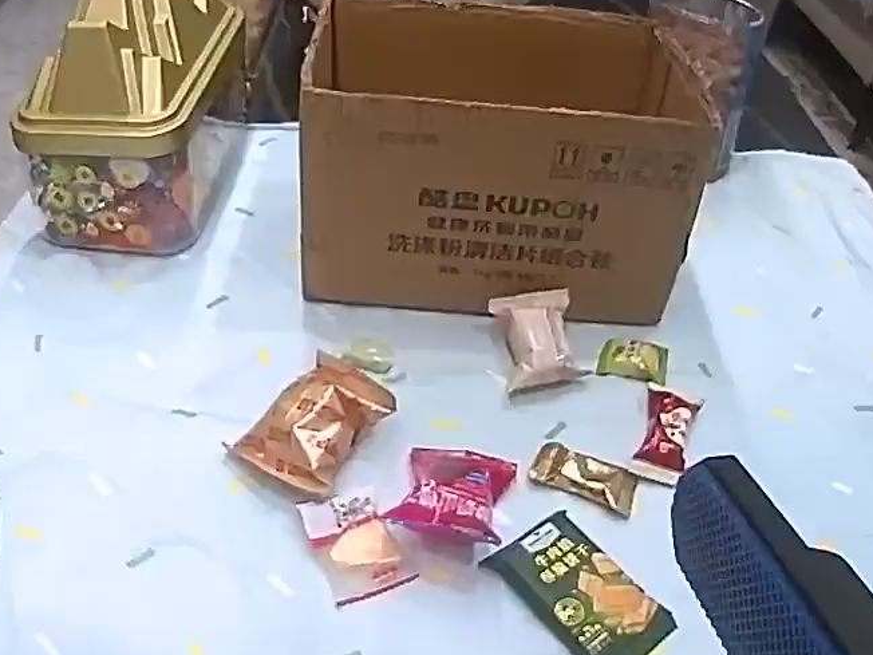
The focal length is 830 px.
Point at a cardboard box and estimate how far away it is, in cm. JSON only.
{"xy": [481, 154], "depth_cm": 43.8}
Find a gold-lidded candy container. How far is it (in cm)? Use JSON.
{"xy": [131, 160], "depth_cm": 51.5}
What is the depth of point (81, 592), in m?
0.36
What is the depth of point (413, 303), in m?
0.51
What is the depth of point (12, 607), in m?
0.35
